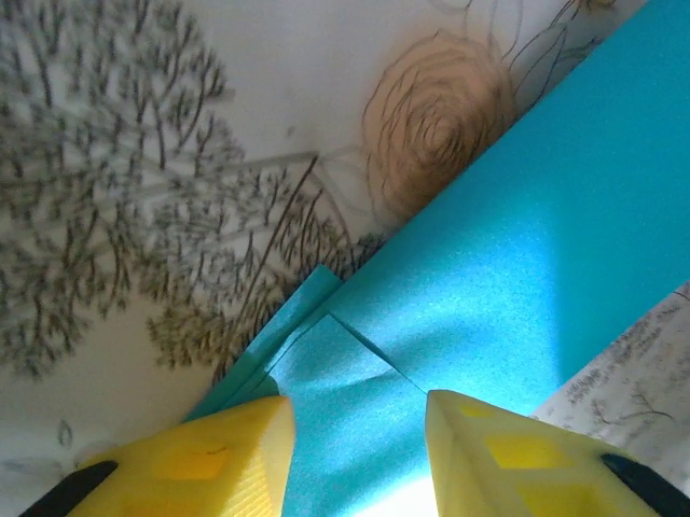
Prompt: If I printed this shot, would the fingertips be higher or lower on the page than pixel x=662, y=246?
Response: lower

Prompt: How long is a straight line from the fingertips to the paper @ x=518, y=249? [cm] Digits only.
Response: 5.5

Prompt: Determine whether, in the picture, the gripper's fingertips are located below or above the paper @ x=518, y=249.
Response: below

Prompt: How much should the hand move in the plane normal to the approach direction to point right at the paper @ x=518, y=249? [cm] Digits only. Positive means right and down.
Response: 4.0, -2.9

